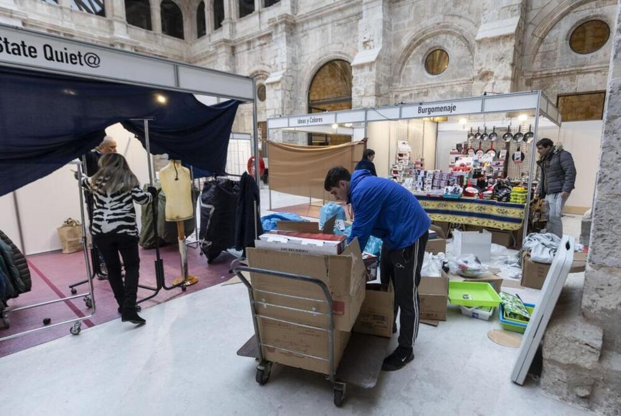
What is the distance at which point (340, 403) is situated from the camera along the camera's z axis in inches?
76.5

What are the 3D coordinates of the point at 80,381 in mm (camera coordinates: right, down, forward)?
(-1557, 1174, 2211)

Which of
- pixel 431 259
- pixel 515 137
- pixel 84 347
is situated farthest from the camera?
pixel 515 137

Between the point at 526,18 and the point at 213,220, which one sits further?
the point at 526,18

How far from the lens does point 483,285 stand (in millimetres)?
3291

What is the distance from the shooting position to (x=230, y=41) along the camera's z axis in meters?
16.4

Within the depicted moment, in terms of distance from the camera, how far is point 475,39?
8.77m

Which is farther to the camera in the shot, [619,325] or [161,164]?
[161,164]

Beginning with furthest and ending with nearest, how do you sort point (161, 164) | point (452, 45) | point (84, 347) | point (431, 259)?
point (161, 164)
point (452, 45)
point (431, 259)
point (84, 347)

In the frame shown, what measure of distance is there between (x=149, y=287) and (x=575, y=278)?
401cm

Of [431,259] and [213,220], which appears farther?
[213,220]

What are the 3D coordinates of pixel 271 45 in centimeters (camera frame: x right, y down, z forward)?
(-173, -728, 1459)

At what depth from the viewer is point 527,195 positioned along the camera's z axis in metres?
4.70

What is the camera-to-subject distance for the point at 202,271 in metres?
4.29

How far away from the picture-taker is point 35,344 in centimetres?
265

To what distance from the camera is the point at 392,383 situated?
2.16 meters

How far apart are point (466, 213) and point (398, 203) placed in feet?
12.2

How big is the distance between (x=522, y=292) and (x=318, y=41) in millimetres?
12547

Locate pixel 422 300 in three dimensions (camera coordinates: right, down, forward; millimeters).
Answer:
(1004, 832, 2928)

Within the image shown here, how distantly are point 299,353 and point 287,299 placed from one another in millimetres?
369

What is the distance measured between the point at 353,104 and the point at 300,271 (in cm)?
1048

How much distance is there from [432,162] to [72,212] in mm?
8796

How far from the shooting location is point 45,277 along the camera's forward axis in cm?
400
